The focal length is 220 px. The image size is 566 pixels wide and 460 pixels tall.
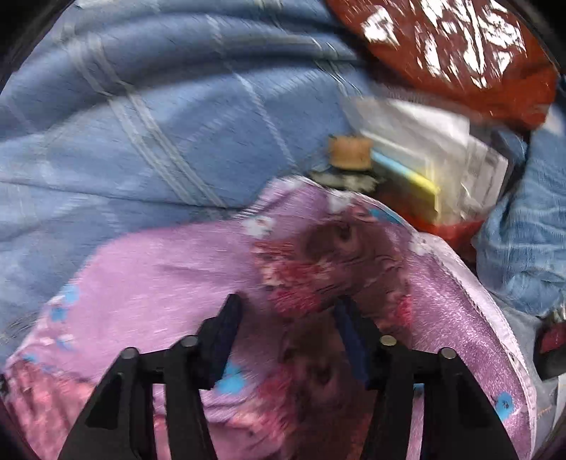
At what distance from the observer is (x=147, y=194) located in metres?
0.131

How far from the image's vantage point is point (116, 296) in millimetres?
104

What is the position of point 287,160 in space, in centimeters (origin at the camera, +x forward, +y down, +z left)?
(17.1, -6.6, -0.1)

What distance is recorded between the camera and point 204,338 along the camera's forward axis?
0.076 metres

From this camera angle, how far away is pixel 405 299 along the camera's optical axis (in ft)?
0.331

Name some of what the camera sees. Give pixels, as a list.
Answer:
- light blue cloth (524, 230)
- red plastic bag (460, 50)

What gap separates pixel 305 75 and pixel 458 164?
13.5 centimetres

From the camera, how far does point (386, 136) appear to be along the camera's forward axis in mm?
134

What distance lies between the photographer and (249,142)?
0.512ft

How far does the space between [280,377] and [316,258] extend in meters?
0.066

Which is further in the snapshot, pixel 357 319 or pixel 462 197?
pixel 462 197

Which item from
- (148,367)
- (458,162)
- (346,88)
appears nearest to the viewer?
(148,367)

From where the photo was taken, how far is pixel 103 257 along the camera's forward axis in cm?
11.0

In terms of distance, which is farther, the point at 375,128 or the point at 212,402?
the point at 375,128

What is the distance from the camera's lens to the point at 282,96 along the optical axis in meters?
0.147

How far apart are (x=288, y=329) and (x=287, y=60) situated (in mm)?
190

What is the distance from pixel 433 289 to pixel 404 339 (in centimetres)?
3.1

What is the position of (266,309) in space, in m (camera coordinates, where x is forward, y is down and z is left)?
(0.108, 0.035, 0.011)
